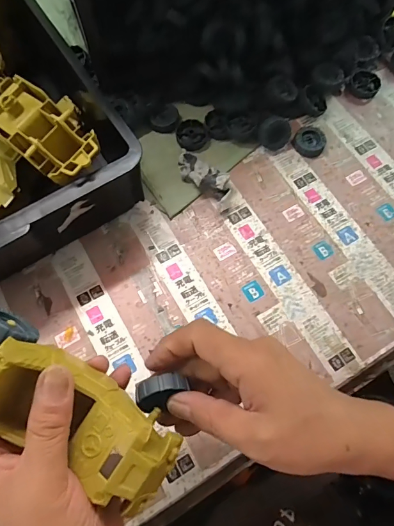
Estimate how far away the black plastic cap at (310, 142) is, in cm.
47.0
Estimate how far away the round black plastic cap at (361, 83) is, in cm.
49.9
